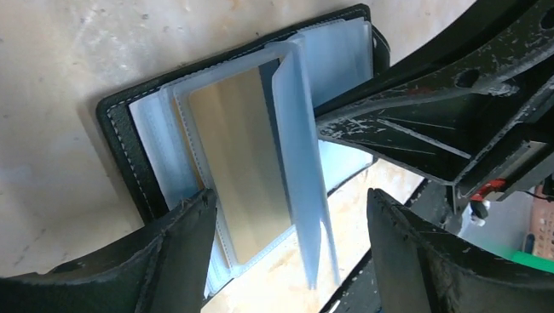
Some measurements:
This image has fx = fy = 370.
**Question:** what's the real distance the point at (x=209, y=0) to the point at (x=16, y=256)
Answer in a sentence.
**Answer:** I'd say 11.2 centimeters.

**Question:** what's the real distance the point at (x=217, y=48) to the stitched black card holder at (x=121, y=150)
Answer in a sentence.
**Answer:** I'd say 5.7 centimeters.

**Question:** what's the real distance the point at (x=4, y=62) to the point at (x=182, y=42)
Answer in a sentence.
**Answer:** I'd say 5.8 centimeters.

**Question:** what's the real distance the point at (x=141, y=236) to the point at (x=93, y=213)
Answer in a sentence.
**Answer:** I'd say 4.7 centimeters.

**Question:** What distance separates the point at (x=4, y=62) from the camera? Answer in a sentence.
**Answer:** It's 10.6 centimeters away.

**Question:** is the point at (x=209, y=0) nearer to camera compared to the point at (x=16, y=256)
True or false?
**Answer:** False

